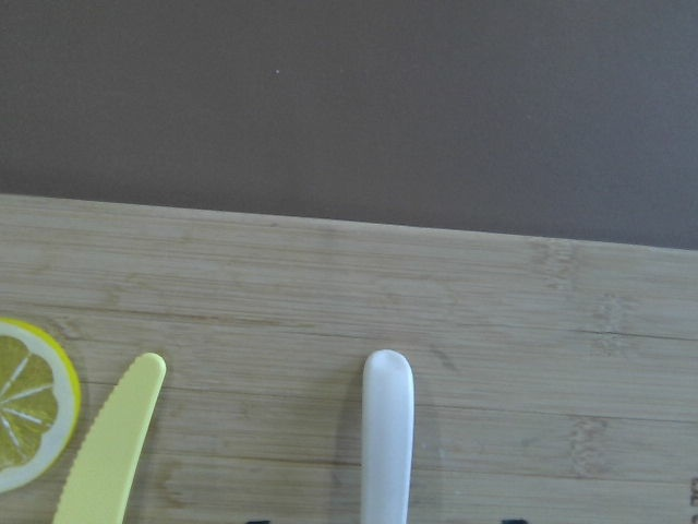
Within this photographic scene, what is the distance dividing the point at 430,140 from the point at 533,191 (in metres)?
0.05

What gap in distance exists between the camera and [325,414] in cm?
17.9

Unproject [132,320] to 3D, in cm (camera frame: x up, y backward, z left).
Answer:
(-1.9, -17.6, 7.5)

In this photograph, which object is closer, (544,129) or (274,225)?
(274,225)

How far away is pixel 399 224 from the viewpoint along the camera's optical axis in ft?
0.65

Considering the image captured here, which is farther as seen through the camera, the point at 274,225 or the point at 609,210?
the point at 609,210

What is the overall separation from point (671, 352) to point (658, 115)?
0.316 feet

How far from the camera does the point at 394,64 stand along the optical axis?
0.20m

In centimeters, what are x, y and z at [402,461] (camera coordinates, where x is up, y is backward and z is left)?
(-6.3, -16.2, -1.7)

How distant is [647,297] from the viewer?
0.19 metres

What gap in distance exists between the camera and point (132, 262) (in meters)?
0.18

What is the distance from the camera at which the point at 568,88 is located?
206 mm

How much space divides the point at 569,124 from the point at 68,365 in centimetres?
20.8

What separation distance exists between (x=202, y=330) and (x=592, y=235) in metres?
0.15

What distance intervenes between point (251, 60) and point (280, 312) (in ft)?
0.33

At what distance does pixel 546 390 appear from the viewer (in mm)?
183

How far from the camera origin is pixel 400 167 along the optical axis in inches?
7.90

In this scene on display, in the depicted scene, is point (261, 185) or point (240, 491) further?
point (261, 185)

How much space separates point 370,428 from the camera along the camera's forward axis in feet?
0.54

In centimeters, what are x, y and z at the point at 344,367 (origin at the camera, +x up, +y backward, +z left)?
(-3.6, -18.0, 0.2)

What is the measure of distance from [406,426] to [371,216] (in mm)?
80
